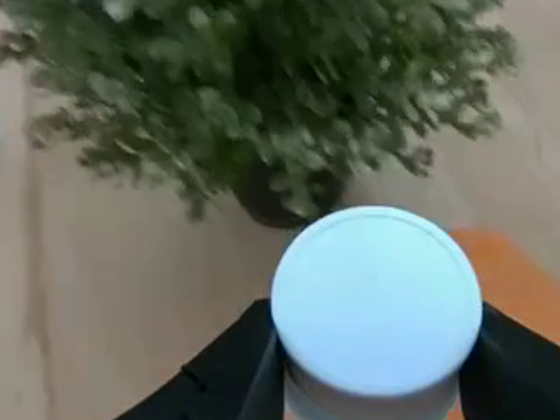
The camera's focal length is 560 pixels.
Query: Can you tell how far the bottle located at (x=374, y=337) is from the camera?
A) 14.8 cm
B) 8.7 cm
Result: B
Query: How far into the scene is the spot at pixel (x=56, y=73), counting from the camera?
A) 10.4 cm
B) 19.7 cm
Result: B
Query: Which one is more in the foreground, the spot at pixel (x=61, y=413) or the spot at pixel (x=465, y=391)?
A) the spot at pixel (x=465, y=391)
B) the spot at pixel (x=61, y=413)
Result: A
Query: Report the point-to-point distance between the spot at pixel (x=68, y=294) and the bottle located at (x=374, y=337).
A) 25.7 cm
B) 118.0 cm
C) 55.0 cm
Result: A
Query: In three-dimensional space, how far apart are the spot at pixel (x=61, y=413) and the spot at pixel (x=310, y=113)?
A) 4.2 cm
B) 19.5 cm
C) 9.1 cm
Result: B
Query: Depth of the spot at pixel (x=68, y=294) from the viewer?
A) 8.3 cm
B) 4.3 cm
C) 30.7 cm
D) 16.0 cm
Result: C
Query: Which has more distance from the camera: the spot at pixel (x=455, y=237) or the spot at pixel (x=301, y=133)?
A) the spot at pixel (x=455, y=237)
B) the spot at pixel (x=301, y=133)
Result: A
